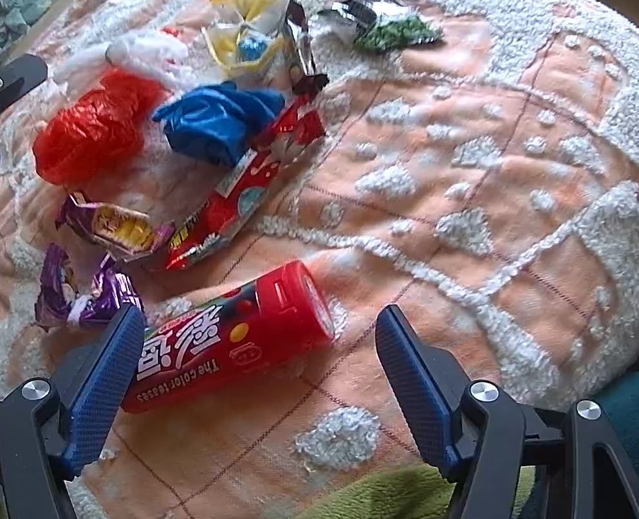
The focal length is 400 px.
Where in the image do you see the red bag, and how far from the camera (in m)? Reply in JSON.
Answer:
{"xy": [95, 130], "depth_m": 0.199}

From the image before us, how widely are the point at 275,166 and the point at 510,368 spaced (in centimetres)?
13.5

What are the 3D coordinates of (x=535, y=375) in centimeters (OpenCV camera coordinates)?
(8.2, 4.5, 12.8)

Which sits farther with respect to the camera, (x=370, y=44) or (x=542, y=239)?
(x=370, y=44)

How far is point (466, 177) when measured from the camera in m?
0.161

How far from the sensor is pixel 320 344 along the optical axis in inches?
5.40

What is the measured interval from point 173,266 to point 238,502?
0.112 meters

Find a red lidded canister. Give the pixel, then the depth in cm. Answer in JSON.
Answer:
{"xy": [237, 336], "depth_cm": 13.4}

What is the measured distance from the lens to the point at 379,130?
185 millimetres

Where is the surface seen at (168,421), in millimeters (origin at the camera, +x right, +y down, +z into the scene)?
(-64, 74, 156)

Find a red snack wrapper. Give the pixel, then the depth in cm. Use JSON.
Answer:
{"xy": [250, 188], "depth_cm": 18.1}

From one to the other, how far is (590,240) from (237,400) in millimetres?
160

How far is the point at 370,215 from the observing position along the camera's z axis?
0.552 ft

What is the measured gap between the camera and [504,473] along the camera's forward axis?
5.8 centimetres

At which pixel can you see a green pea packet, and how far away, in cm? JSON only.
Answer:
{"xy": [391, 27], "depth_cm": 19.2}

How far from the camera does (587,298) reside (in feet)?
0.444

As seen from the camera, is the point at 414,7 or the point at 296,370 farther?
the point at 414,7

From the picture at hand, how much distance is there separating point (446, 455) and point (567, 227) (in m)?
0.118

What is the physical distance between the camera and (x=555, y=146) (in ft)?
0.504

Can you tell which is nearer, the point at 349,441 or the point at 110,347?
the point at 110,347

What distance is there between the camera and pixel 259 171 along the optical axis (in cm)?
18.1
